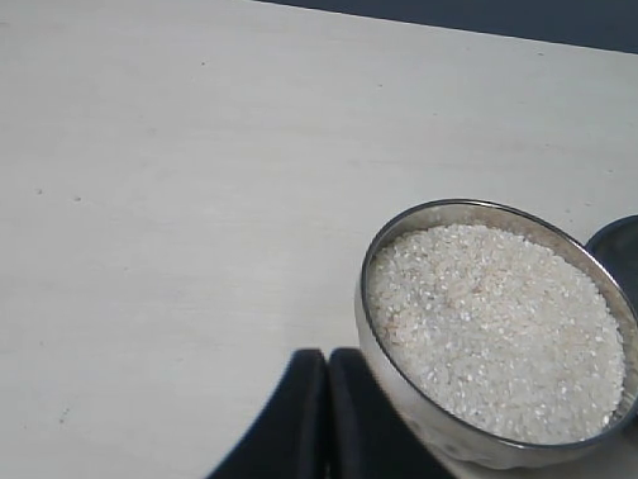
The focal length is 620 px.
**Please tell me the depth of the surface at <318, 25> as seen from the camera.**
about 0.529 m

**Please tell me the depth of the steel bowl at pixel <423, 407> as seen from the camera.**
about 0.246 m

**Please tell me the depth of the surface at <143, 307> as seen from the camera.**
about 0.320 m

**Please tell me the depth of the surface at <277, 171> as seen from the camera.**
about 0.404 m

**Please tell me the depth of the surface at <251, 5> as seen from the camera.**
about 0.529 m

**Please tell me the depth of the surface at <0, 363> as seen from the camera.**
about 0.288 m

